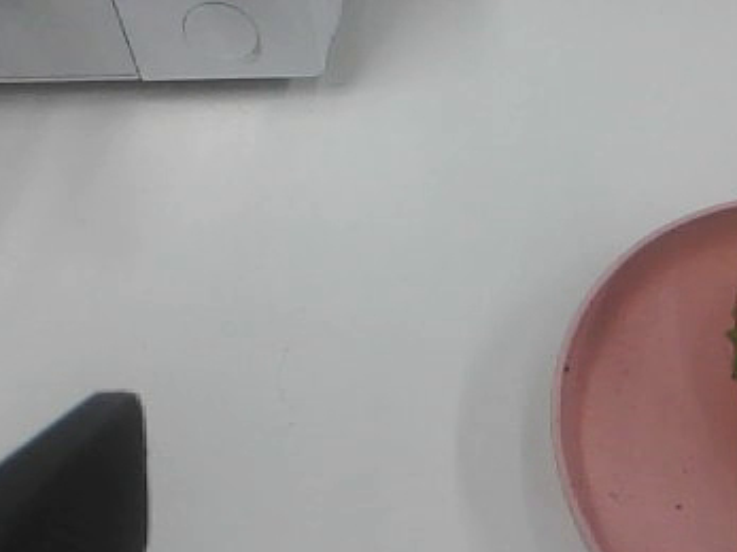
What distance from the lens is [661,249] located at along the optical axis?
41.9 cm

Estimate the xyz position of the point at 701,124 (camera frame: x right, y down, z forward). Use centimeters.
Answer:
(15.7, -7.1, 48.7)

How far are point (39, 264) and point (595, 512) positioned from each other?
26.1cm

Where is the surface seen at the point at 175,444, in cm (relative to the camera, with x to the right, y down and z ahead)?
(-7.1, 6.2, 41.2)

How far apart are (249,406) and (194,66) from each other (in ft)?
0.603

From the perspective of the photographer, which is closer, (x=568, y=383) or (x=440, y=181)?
(x=568, y=383)

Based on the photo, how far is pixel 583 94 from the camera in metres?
0.508

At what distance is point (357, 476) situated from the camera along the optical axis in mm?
394

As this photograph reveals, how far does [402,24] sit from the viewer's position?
557mm

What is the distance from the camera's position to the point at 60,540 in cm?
9.7

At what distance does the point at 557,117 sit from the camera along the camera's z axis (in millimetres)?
500

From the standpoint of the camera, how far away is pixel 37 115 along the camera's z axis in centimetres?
54.2

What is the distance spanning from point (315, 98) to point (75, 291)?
0.148 meters

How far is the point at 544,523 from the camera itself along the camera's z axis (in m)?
0.374

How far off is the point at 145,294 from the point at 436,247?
4.89 inches

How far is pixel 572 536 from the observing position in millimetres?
369

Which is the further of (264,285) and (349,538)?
(264,285)

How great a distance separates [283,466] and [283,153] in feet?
0.540

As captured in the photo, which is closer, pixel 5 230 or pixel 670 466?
pixel 670 466

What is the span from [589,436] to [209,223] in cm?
19.7

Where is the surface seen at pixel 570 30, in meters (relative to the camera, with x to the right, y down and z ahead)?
(0.105, -0.128, 0.540)
